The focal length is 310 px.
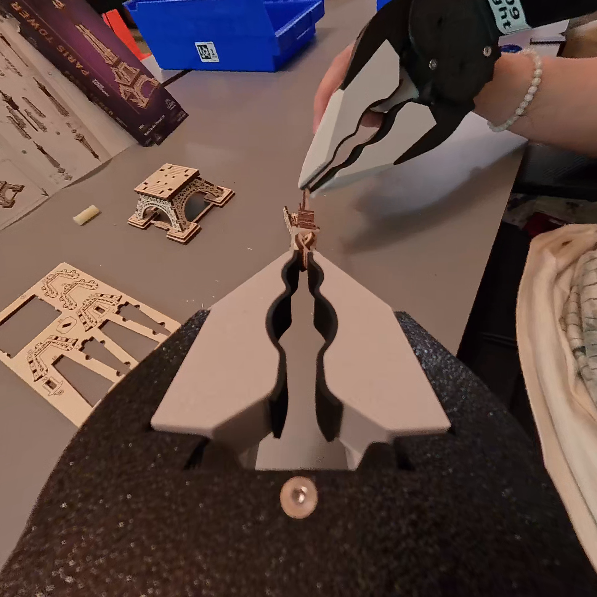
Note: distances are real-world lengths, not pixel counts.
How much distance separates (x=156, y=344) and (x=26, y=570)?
0.202 m

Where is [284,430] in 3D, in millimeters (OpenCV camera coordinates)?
(-8, 80, 191)

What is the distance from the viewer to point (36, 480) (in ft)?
0.639

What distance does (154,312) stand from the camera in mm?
252

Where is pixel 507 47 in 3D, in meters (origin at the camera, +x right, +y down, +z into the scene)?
(0.338, -0.406, 0.476)

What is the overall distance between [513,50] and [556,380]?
1.753 feet

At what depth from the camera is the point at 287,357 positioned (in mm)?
218

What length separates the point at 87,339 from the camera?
0.810 ft

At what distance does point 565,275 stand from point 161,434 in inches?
13.50

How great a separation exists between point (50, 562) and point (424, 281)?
238mm

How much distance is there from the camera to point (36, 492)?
7.52 inches

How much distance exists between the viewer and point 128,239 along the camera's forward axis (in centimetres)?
31.5

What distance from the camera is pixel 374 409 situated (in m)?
0.069

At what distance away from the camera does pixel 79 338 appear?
0.816ft

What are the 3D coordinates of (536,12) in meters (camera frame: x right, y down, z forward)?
(0.129, -0.156, 0.159)

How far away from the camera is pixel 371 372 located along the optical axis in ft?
0.254

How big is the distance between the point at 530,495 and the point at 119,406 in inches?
3.24

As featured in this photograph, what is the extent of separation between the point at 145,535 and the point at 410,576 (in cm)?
3.8
